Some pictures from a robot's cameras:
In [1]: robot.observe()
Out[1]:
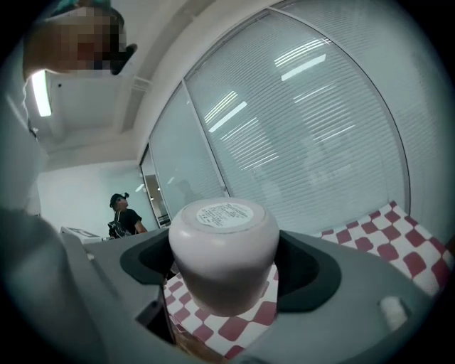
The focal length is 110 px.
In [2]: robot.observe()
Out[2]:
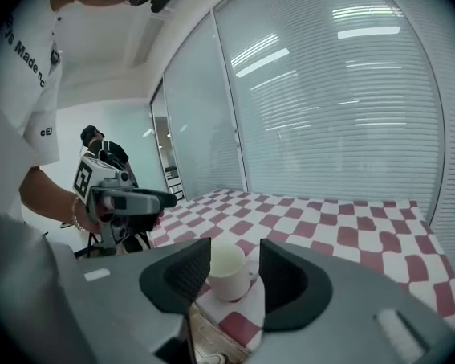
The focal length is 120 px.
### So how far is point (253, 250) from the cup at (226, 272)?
approximately 16.6 cm

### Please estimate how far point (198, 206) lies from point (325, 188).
approximately 71.0 cm

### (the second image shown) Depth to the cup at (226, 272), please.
approximately 18.5 cm

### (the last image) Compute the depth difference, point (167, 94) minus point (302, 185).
approximately 76.0 cm

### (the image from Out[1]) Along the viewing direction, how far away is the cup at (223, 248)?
approximately 5.5 cm

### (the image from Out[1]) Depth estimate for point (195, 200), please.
approximately 98.3 cm

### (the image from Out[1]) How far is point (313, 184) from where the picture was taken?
approximately 45.0 cm

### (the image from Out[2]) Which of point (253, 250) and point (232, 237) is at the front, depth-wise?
point (253, 250)

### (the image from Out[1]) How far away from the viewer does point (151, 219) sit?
approximately 193.7 cm

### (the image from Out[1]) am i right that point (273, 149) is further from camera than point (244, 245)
yes

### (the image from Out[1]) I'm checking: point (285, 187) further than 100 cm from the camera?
no

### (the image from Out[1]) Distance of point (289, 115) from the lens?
approximately 45.8 cm

